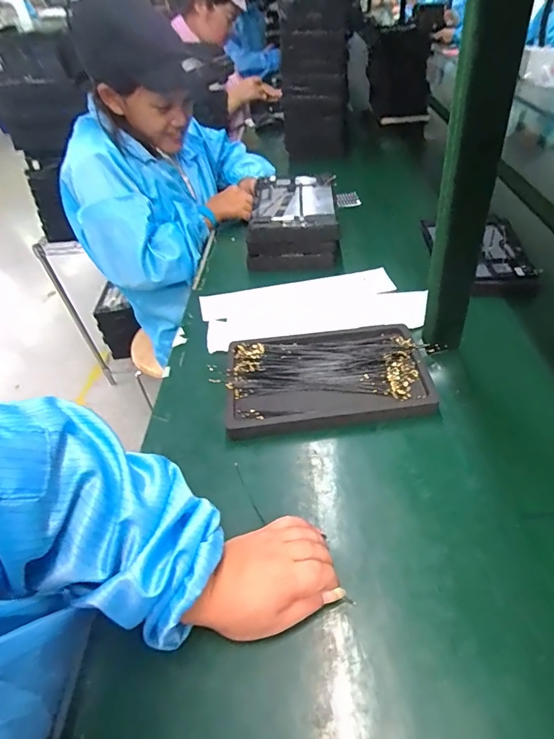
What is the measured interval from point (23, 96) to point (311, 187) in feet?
2.522

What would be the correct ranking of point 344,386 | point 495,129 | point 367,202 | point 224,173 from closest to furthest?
point 495,129, point 344,386, point 367,202, point 224,173

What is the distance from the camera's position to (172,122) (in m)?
0.858

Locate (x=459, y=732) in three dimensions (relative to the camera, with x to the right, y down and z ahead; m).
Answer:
(0.128, 0.253, 0.280)

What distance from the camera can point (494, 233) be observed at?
76.5cm

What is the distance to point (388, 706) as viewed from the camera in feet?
0.977

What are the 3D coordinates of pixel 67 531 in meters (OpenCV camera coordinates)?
(-0.135, 0.107, 0.299)

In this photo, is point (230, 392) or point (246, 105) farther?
point (246, 105)

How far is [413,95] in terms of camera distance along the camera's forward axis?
1268 mm

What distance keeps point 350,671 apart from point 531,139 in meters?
2.503

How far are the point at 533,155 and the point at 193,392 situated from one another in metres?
2.396

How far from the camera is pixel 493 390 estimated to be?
50.4 cm

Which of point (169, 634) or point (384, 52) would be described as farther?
point (384, 52)

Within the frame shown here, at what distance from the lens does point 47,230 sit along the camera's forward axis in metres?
1.412

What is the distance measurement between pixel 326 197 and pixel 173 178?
13.27 inches

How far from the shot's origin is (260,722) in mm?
307

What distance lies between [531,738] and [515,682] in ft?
0.105

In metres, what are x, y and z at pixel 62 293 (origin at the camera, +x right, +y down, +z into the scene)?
(-0.723, -0.260, 1.592)

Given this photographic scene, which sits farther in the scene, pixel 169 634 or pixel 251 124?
pixel 251 124

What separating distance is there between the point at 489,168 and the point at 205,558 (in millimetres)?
437

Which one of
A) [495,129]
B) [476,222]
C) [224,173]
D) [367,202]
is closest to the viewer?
[495,129]

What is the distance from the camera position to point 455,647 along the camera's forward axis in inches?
12.39

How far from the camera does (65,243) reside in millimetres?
1429
